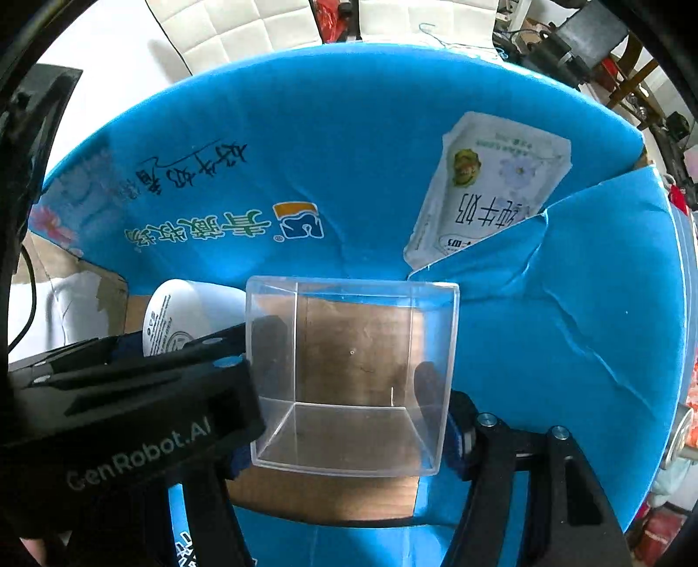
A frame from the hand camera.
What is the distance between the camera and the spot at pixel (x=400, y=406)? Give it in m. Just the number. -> 0.128
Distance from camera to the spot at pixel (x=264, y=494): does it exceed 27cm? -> no
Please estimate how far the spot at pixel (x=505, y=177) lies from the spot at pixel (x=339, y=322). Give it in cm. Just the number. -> 10.0
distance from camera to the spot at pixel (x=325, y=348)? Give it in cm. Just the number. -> 13.5
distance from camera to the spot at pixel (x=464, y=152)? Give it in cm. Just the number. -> 6.6
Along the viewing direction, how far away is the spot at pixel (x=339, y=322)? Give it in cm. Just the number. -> 13.5
